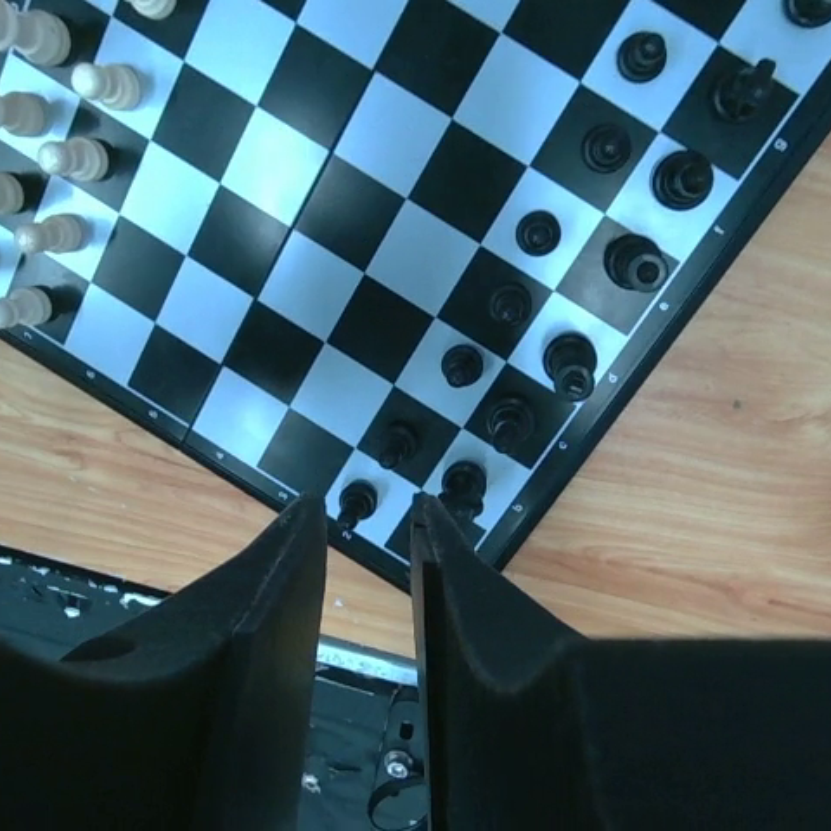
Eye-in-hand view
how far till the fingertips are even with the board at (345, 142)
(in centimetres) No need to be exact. 17
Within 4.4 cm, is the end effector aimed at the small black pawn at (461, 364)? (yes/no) No
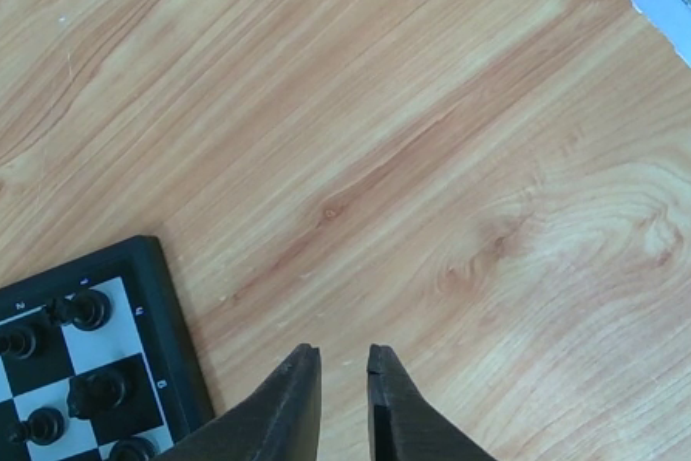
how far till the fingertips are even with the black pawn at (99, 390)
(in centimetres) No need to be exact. 5
